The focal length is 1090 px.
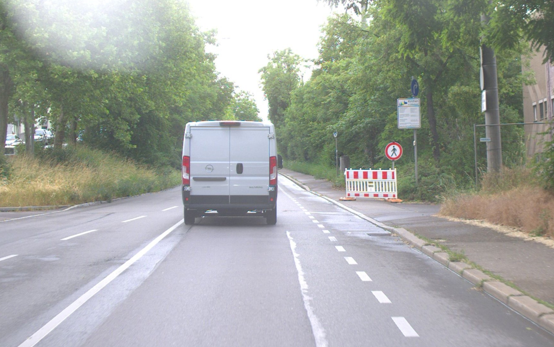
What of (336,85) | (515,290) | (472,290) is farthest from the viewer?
(336,85)

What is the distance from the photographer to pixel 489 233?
18.4m

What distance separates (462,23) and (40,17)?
1820 cm

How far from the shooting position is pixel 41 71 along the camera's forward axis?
120ft

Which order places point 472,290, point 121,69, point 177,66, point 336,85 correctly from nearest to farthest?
point 472,290, point 121,69, point 177,66, point 336,85

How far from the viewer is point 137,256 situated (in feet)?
53.0

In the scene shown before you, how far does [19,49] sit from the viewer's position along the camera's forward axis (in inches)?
1492

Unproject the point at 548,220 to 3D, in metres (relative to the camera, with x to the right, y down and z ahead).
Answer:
(4.41, 0.76, 17.74)

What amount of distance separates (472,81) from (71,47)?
1363 cm

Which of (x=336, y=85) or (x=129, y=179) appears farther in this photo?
(x=336, y=85)

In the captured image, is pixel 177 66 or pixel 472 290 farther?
pixel 177 66

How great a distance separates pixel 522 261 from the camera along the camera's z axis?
46.2 feet

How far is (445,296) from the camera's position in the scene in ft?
38.1

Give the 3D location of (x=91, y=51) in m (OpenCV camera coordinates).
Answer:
(-6.30, -4.10, 37.03)

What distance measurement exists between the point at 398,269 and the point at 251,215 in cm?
915

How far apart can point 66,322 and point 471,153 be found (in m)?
27.4

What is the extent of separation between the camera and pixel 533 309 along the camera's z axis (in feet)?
33.0

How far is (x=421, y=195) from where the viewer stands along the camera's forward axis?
35762 mm

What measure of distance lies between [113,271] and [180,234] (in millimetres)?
6221

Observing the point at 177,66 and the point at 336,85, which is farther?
the point at 336,85

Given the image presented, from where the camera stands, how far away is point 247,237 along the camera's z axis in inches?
775

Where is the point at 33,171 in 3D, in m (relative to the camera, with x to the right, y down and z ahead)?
(-8.31, -0.06, 37.41)

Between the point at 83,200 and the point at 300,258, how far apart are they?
21497 millimetres
